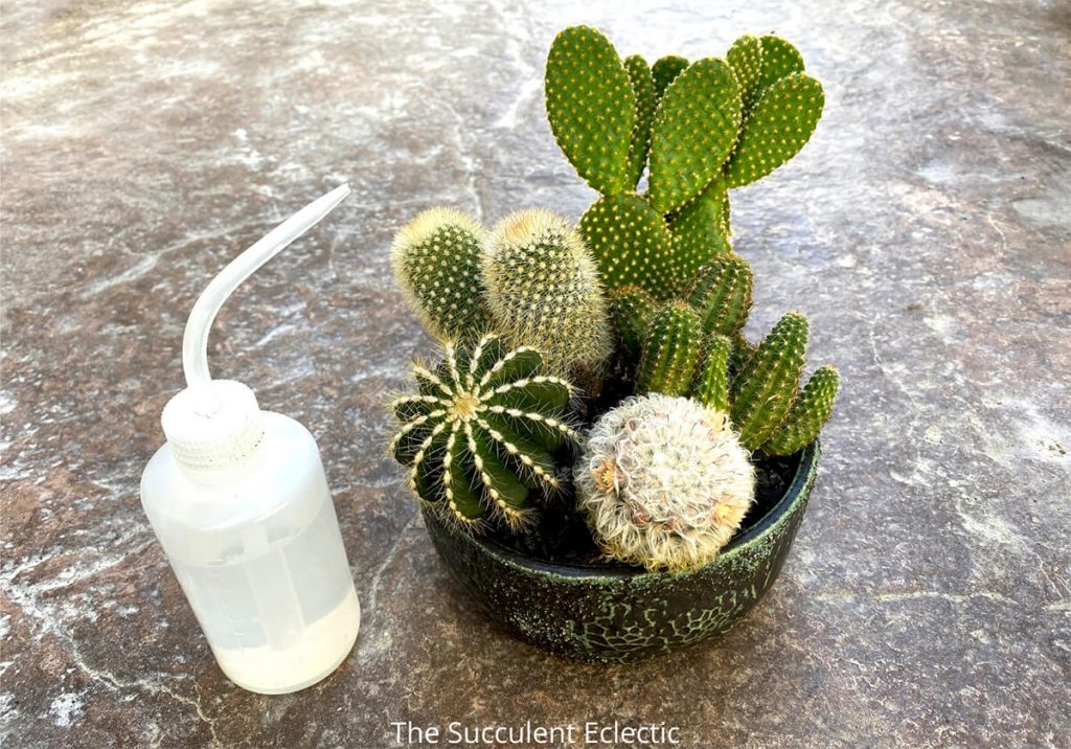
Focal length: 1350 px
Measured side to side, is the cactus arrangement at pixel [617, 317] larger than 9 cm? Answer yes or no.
yes

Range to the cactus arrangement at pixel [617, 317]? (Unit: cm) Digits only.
59.2

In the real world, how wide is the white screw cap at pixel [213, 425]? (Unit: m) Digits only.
0.034

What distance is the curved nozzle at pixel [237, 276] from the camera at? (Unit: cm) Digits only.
47.8

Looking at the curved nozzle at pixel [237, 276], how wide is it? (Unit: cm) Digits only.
0.8

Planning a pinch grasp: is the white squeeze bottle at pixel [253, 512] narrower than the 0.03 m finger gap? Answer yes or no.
no

